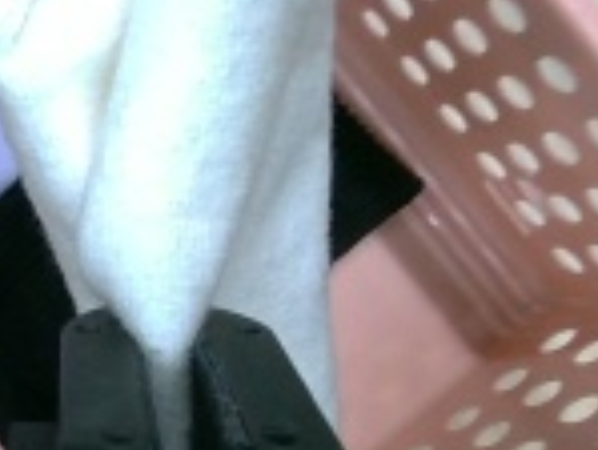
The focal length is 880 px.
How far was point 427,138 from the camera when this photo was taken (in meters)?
0.244

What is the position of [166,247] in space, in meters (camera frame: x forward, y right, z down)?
(0.094, -0.014, 0.002)

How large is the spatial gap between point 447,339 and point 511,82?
0.079 metres

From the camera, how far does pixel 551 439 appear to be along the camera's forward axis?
0.199m

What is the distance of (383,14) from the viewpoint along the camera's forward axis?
8.66 inches

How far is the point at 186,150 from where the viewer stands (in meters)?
0.094

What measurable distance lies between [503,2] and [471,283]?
0.090 metres

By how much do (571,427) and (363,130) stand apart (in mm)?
86

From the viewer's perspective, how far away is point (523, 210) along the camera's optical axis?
0.233 meters

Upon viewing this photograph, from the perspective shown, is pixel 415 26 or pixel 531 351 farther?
pixel 531 351

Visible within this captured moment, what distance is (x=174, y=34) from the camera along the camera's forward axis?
0.093m

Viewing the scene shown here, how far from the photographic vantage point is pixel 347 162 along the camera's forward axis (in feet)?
0.773

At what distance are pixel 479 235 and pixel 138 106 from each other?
0.556 feet

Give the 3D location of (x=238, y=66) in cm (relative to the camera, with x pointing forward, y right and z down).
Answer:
(9.5, -0.7, -1.6)

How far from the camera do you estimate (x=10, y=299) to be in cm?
21.0

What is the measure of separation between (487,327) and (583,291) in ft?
0.087

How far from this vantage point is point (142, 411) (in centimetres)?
8.2

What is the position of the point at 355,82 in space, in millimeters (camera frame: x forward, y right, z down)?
(245, 13, -37)

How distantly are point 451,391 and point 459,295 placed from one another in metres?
0.026
